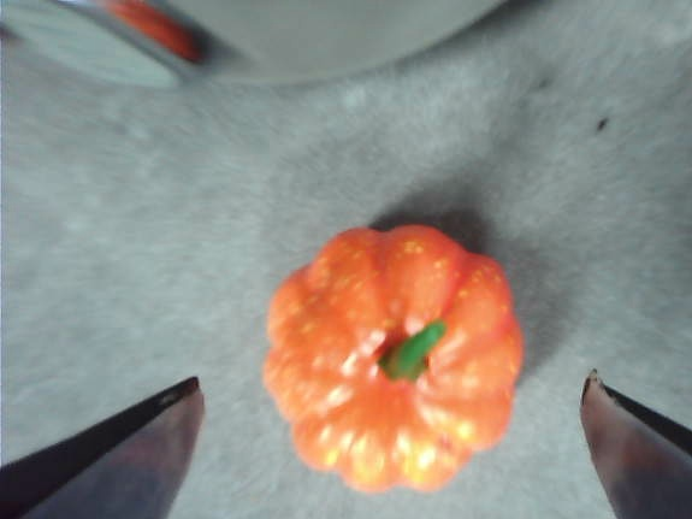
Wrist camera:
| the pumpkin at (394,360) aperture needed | 3.0 inches. |
